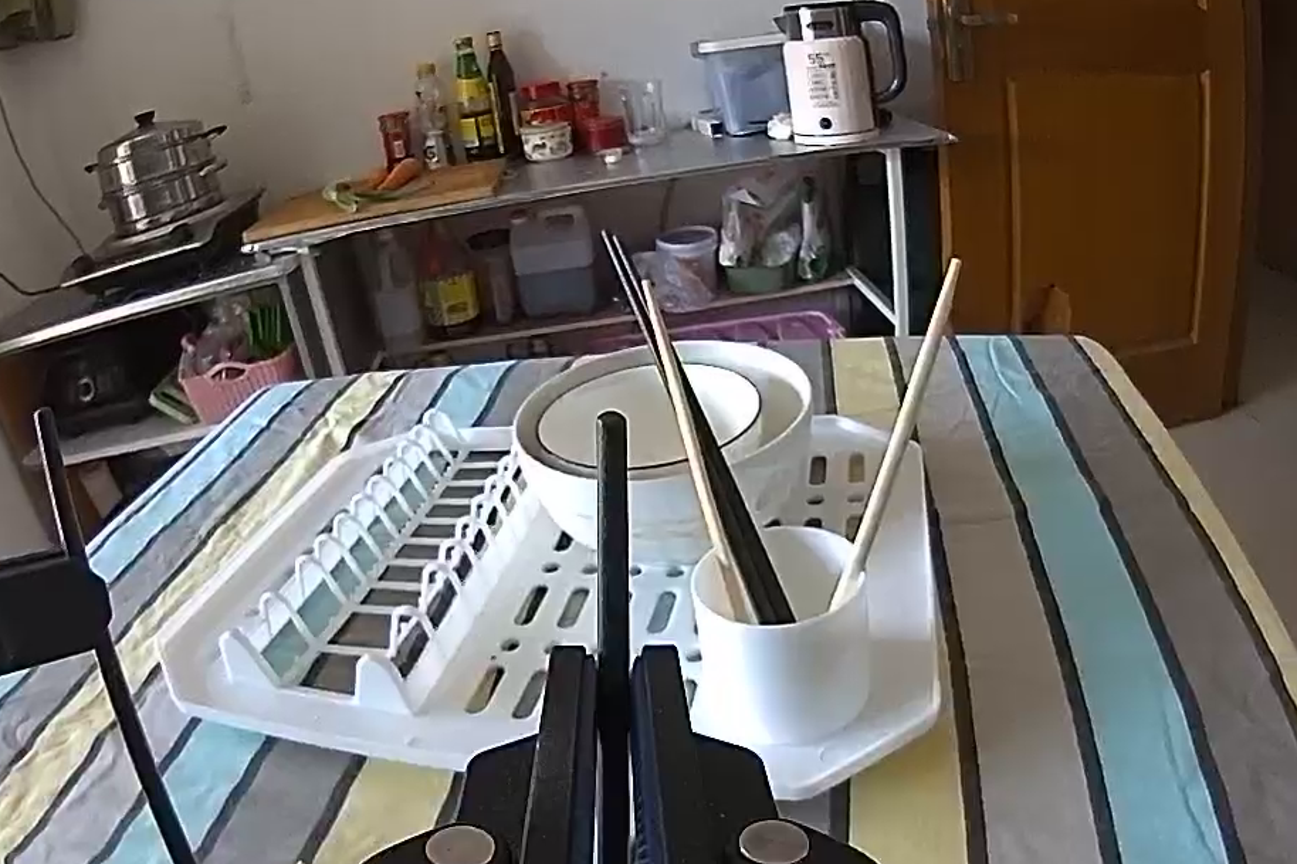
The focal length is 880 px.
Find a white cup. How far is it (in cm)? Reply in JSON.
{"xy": [778, 683], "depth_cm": 31.0}
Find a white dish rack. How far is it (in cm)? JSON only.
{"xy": [399, 613], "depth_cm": 44.5}
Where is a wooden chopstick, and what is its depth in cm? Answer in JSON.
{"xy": [873, 522], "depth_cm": 31.3}
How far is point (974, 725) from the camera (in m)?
0.326
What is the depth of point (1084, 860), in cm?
25.6
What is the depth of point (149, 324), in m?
1.551
